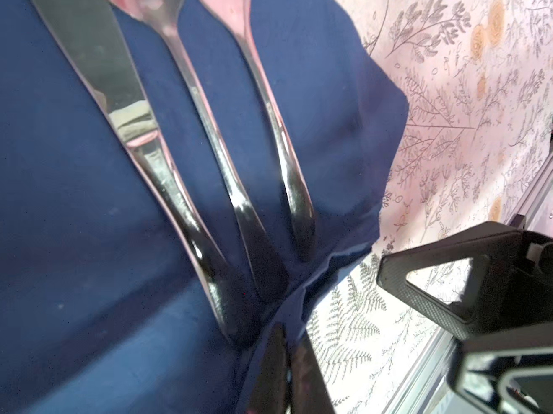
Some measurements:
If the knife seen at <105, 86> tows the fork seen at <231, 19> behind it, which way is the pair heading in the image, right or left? Left.
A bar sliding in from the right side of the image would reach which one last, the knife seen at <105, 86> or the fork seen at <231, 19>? The knife.
